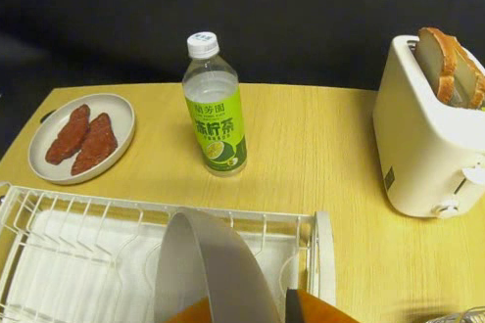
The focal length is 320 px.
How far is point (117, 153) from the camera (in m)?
0.427
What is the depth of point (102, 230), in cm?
36.1
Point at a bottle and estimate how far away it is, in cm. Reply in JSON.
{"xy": [215, 108], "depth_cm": 32.3}
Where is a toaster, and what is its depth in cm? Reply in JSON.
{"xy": [440, 137], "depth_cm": 26.4}
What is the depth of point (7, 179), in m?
0.423
